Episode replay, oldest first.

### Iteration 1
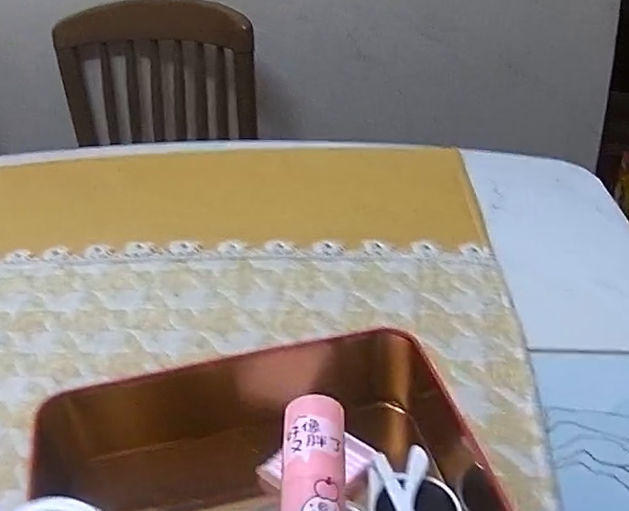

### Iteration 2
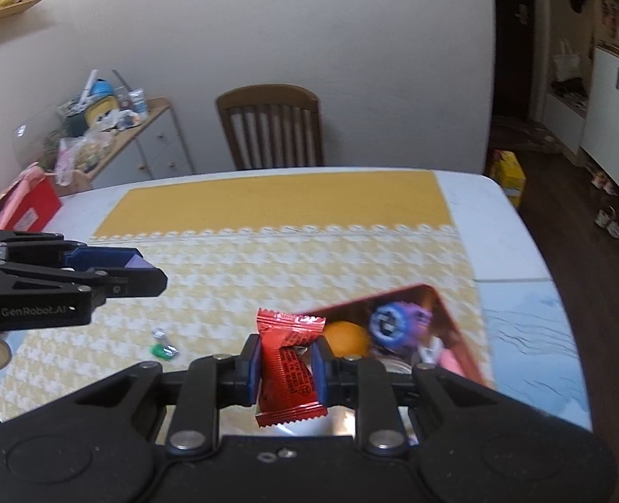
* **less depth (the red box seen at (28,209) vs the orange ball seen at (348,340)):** orange ball
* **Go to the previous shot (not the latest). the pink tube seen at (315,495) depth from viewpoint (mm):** 137
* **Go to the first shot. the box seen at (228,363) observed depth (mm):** 311
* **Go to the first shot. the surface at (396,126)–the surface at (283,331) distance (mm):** 996
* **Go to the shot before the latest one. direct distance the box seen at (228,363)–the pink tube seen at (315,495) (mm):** 178
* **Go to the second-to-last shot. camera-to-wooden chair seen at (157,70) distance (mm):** 1254
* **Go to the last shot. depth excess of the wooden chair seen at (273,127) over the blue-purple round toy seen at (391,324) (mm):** 917
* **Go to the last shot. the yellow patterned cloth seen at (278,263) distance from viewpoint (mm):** 475
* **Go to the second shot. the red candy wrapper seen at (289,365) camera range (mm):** 126
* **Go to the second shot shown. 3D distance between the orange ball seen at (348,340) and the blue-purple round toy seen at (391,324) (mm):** 46
